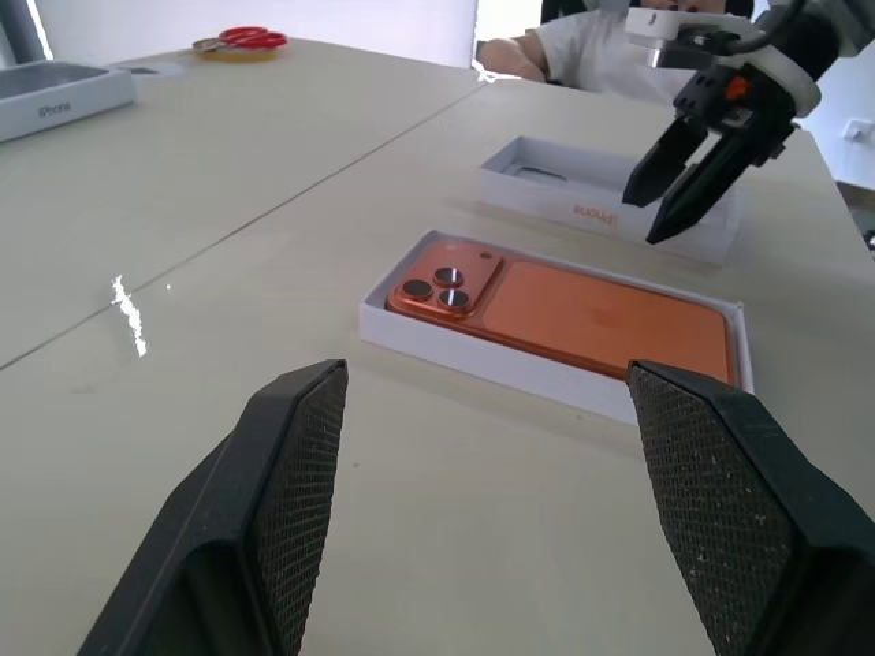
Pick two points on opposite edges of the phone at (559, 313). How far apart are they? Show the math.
Actual span ≈ 16.1 cm
Edges: (406, 270), (733, 362)
Span in pixels = √((733 − 406)² + (362 − 270)²) = 340 px
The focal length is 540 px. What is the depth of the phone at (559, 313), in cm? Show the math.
Distance = focal length × actual span / span in pixels = 540 × 16.1 / 340 = 25.6 cm
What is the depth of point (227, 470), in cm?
6.6
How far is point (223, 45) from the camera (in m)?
0.734
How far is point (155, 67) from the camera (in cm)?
65.6
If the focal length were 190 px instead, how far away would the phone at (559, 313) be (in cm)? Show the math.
Distance = focal length × actual span / span in pixels = 190 × 16.1 / 340 = 9.0 cm
